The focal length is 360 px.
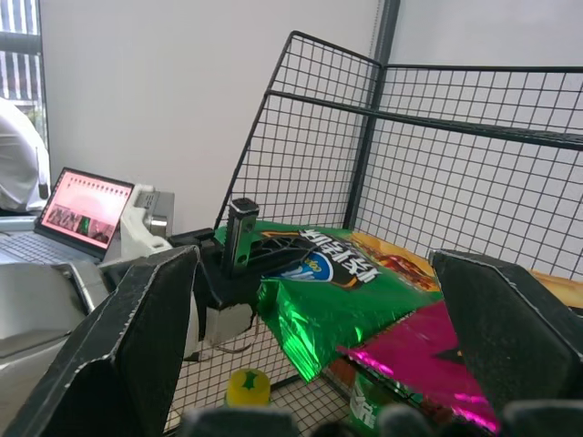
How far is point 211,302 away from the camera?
19.3cm

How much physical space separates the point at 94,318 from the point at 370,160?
79.7 cm

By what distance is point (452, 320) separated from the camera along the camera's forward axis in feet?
0.31

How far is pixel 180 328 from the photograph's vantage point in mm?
87

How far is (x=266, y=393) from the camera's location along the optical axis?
0.23m

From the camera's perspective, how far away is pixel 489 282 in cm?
7.8

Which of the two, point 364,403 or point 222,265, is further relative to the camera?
point 364,403

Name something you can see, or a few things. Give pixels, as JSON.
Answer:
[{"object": "open laptop", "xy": [82, 214]}]

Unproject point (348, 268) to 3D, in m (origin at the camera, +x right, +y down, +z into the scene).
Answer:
(0.039, 0.030, 0.224)

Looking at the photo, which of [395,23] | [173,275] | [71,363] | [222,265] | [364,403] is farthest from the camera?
[395,23]

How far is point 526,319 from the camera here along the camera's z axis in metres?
0.07

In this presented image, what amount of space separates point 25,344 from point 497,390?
15.5 centimetres

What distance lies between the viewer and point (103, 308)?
0.222 ft

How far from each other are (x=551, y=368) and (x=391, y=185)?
788mm

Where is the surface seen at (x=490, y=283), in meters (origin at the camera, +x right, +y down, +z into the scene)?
(0.045, 0.014, 0.078)

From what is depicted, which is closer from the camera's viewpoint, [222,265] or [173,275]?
[173,275]

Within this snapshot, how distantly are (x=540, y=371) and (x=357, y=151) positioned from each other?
76.4 centimetres

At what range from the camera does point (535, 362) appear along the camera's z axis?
65 mm
